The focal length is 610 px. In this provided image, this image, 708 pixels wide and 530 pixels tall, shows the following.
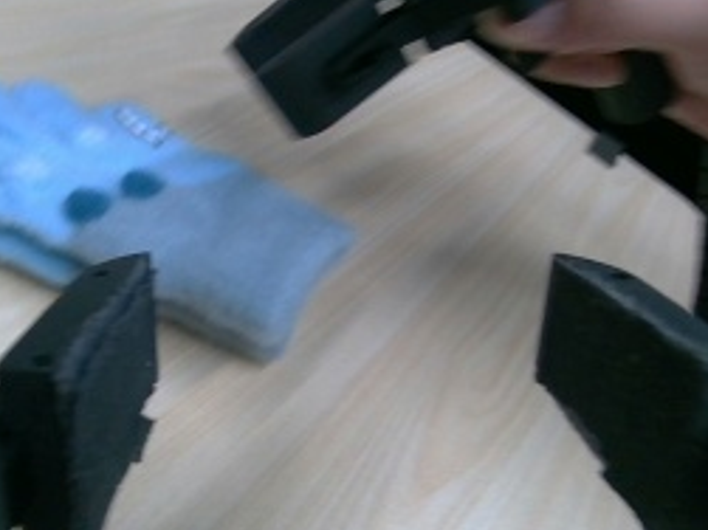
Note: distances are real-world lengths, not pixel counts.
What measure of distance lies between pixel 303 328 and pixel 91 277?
121mm

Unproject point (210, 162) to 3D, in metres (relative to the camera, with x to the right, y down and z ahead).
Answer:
(-0.050, -0.036, 0.208)

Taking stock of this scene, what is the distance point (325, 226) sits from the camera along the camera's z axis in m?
0.210

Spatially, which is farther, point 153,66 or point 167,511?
point 153,66

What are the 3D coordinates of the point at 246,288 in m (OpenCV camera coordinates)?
(-0.032, 0.007, 0.180)

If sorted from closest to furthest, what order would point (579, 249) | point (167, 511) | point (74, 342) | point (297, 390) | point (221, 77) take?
point (74, 342)
point (167, 511)
point (297, 390)
point (221, 77)
point (579, 249)

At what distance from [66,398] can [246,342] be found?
114mm

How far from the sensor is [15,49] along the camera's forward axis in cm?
23.2

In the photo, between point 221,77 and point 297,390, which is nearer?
point 297,390

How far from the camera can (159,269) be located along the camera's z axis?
17.2 centimetres

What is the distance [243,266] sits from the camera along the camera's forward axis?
0.605 feet

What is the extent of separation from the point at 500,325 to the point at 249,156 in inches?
4.91

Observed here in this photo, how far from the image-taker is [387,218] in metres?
0.269

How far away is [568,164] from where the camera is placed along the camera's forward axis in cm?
40.1

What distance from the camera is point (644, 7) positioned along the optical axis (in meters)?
0.165

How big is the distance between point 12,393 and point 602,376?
77mm

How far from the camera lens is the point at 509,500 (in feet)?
0.645

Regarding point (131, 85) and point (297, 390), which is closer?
point (297, 390)

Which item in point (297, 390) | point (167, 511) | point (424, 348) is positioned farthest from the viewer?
point (424, 348)

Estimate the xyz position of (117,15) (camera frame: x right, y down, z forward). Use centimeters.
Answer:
(-11.3, -12.0, 28.1)

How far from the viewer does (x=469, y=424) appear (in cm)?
21.0

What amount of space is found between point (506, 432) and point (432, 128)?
19.1cm

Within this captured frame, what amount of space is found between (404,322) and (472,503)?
0.067 metres
